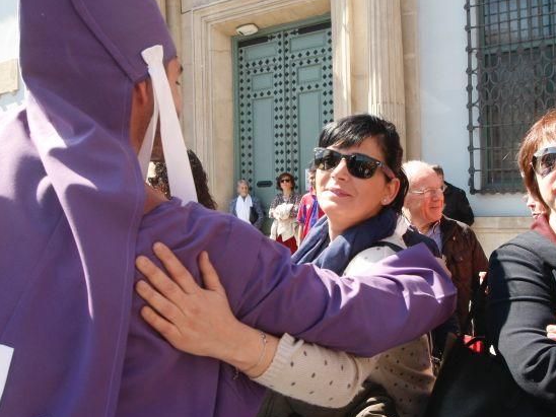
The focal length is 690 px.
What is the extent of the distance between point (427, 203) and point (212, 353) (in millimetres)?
2956

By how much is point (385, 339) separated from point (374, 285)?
108mm

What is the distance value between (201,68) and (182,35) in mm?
686

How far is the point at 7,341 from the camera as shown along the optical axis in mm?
1018

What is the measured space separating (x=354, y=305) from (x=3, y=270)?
61 cm

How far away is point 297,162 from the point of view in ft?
30.1

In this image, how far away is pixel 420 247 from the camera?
1579 millimetres

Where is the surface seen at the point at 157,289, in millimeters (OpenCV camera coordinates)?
(-200, 136, 1157)

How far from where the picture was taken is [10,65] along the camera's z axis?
1286 centimetres

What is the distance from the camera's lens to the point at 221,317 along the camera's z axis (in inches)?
47.4

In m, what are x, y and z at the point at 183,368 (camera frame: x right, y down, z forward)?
(-0.17, 0.28, 1.21)

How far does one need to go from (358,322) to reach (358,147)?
2.87 feet

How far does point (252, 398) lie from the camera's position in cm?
132

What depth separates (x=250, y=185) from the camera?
9685 millimetres

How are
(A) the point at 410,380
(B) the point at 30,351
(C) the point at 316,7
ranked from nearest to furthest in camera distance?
(B) the point at 30,351 → (A) the point at 410,380 → (C) the point at 316,7

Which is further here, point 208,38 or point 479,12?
point 208,38

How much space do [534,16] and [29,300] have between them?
6953mm

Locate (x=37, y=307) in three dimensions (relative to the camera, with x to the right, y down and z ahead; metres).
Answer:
(-0.36, 0.15, 1.05)

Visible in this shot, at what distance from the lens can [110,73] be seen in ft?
3.73

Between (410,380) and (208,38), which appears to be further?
(208,38)

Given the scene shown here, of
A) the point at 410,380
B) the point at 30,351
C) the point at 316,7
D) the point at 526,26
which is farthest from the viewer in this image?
the point at 316,7

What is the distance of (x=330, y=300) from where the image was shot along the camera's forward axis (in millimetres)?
1281

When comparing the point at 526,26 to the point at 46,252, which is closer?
the point at 46,252
